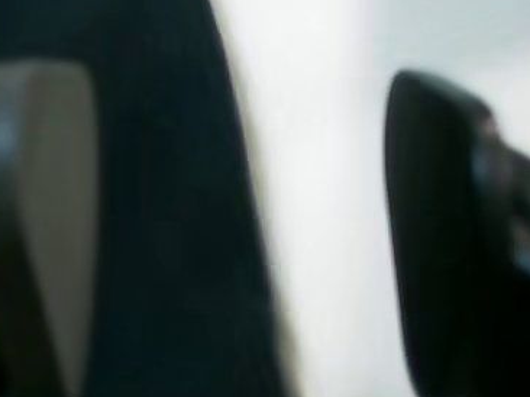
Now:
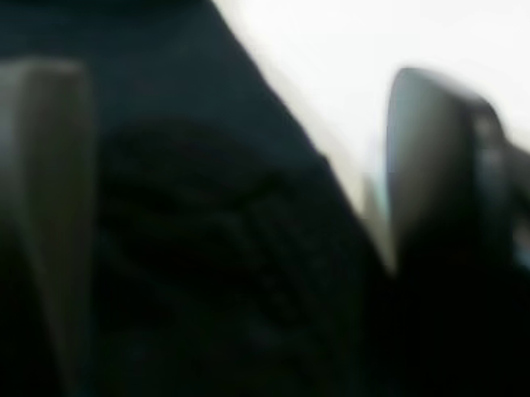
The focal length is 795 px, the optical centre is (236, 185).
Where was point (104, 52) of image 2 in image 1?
out of view
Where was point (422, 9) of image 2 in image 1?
out of view
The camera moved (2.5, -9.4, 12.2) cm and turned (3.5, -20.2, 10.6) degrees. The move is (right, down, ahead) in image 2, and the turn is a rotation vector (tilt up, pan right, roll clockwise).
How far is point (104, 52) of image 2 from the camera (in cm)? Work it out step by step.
Same point in image 1: out of view, so can't triangulate
Depth: about 12.1 cm
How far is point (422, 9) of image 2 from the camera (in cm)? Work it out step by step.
Same point in image 1: out of view, so can't triangulate
Depth: about 12.0 cm
